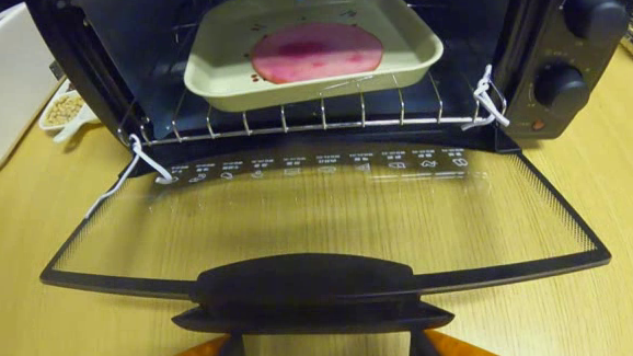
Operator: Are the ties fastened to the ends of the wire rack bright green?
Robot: No, the ties fastened to the rack are white.
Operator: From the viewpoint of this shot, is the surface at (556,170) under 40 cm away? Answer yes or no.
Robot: Yes
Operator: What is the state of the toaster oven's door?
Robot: Open
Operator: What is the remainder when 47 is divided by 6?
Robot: The remainder when 47 is divided by 6 is 5.
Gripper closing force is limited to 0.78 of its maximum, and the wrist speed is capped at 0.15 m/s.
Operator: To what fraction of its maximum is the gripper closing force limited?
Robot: 0.78 of its maximum
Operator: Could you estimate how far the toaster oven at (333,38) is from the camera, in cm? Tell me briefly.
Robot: Its depth is about 20.3 cm.
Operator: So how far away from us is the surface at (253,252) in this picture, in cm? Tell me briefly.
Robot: Roughly 21.3 cm from the viewpoint.
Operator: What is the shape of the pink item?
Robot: The pink item is round, appearing as an oval from this angle.
